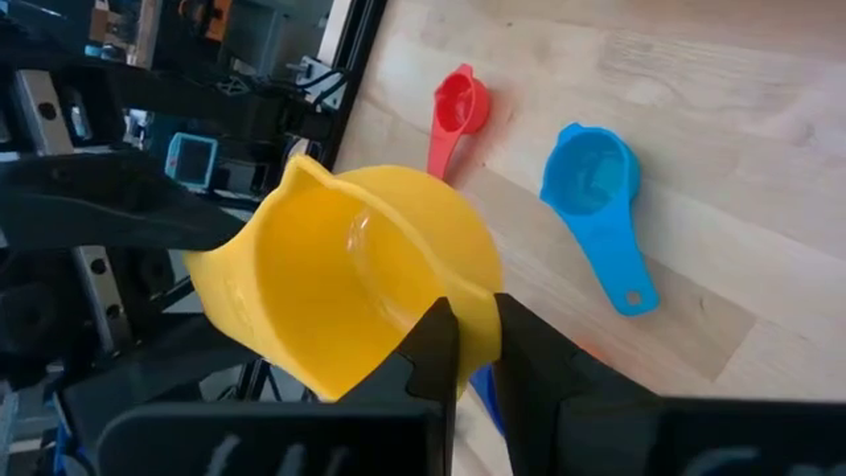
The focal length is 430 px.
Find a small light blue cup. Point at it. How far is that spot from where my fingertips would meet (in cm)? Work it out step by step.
Where the fingertips would meet: pixel (465, 313), depth ≈ 10.9 cm
Small light blue cup: pixel (595, 179), depth ≈ 32.1 cm
Forward = object depth - fingertip depth = 32.1 - 10.9 = 21.2 cm
Right of the fingertips ≈ 11.8 cm
Down from the fingertips ≈ -6.5 cm
Total distance = √(forward² + right² + down²) = √(21.2² + 11.8² + (-6.5)²) = 25.1 cm
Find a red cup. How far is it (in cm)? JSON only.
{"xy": [456, 106], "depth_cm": 43.7}
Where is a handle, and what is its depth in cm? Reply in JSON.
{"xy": [465, 311], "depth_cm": 9.1}
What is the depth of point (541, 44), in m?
0.379
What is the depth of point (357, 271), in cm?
14.7
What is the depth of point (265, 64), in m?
3.050
